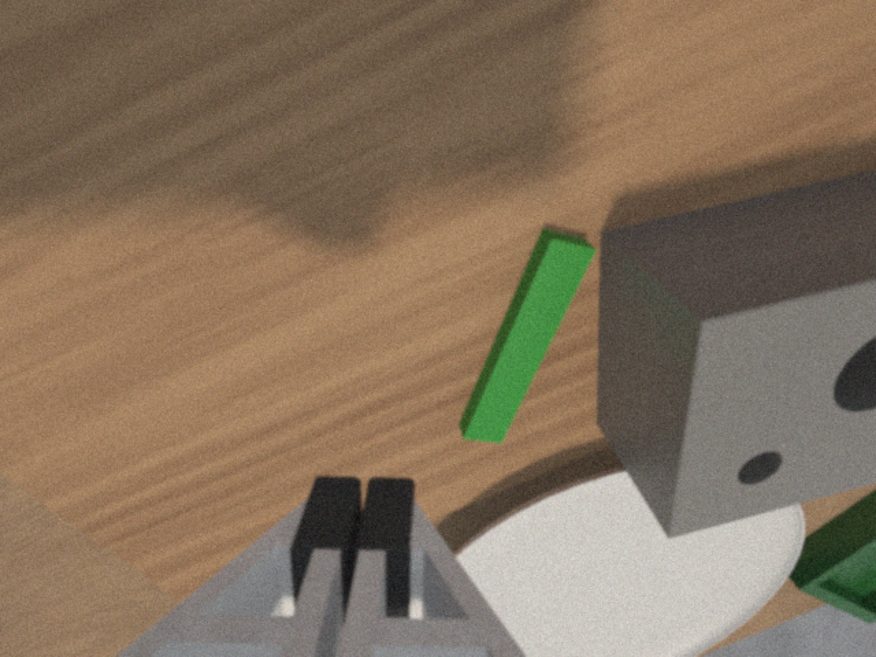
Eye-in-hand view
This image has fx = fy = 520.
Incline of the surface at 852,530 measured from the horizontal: 90 deg
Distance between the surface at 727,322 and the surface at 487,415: 87 mm
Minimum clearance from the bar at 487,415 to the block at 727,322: 5 mm
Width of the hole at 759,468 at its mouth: 14 mm
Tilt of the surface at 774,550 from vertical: 63 deg
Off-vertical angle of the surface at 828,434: 90 deg
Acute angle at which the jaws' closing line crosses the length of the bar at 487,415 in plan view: 74 deg
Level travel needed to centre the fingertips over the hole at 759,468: 121 mm
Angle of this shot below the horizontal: 56 deg
